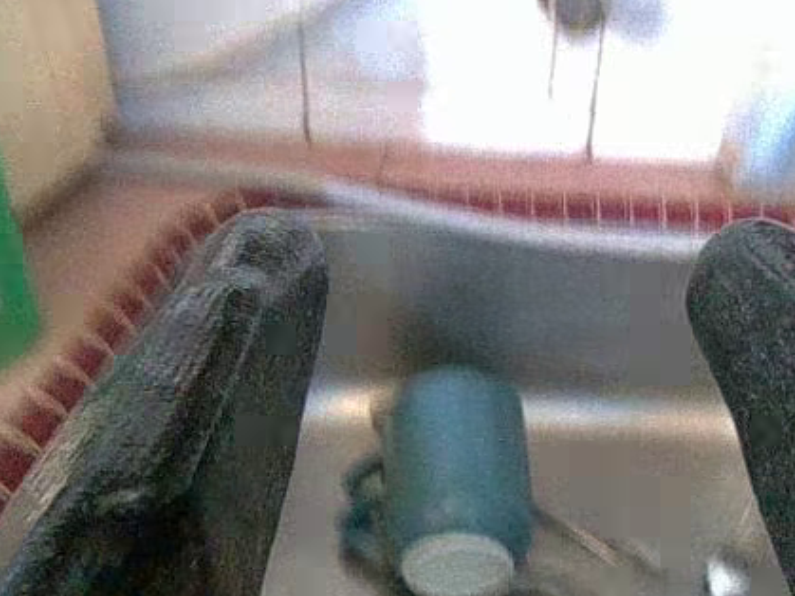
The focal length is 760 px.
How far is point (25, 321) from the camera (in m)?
0.304
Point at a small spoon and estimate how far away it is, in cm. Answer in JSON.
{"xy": [718, 585], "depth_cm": 39.9}
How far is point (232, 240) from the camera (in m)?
0.090
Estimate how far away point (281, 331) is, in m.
0.080
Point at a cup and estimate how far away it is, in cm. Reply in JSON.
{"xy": [454, 481], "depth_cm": 37.3}
